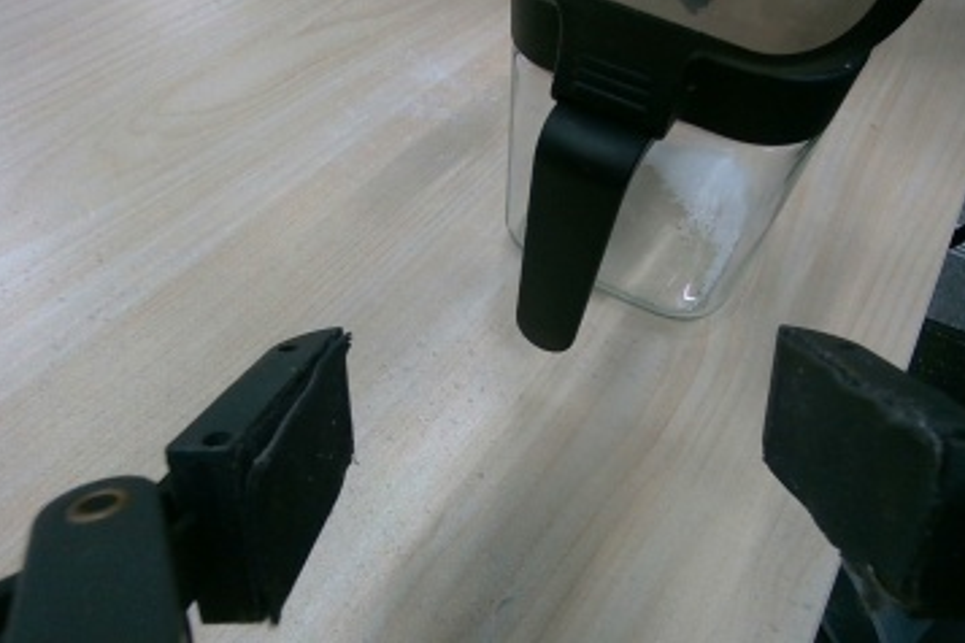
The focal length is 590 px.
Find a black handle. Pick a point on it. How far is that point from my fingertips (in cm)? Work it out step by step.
Where the fingertips would meet: at (563, 358), depth: about 11.4 cm
Black handle: at (590, 149), depth: about 10.5 cm
Forward = object depth - fingertip depth = 10.5 - 11.4 = -0.9 cm
Right of the fingertips: about 0.4 cm
Down from the fingertips: about -3.8 cm
Straight-line distance = sqrt(forward^2 + right^2 + down^2) = sqrt((-0.9)^2 + 0.4^2 + (-3.8)^2) = 3.9 cm
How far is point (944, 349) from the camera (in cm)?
35.4
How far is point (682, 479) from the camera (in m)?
0.148
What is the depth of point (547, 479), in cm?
14.7
